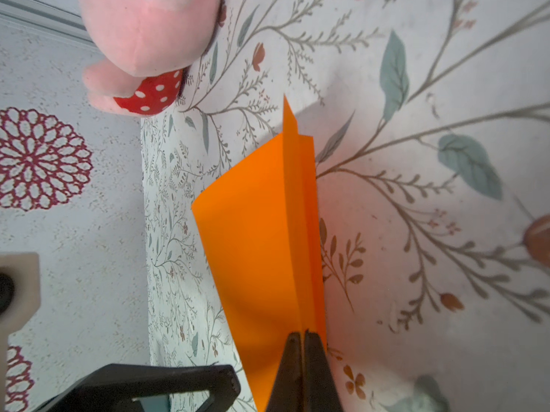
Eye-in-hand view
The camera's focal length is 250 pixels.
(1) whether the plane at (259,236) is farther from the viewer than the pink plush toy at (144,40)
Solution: no
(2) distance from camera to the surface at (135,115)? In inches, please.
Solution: 11.4 in
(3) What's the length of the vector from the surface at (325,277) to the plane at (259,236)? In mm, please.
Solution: 37 mm
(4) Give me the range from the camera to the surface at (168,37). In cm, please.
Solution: 18.2 cm
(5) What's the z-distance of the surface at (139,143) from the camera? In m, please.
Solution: 0.597 m
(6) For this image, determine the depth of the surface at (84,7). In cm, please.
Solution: 17.7 cm
